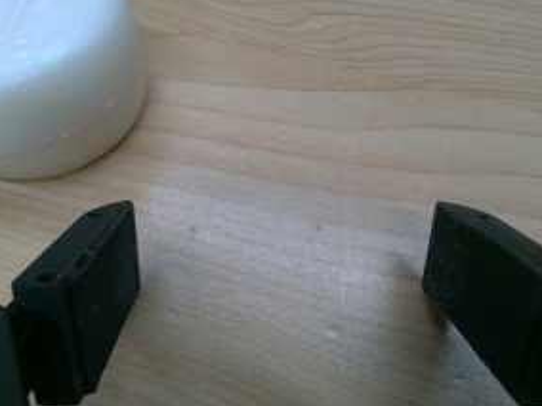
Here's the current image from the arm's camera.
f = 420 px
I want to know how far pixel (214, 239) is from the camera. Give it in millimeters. 110 millimeters
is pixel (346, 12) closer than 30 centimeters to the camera yes
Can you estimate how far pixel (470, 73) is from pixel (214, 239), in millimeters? 105 millimeters
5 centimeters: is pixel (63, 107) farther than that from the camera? yes
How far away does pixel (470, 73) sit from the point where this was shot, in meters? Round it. 0.15 meters
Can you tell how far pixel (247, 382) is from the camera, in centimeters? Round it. 9 centimeters
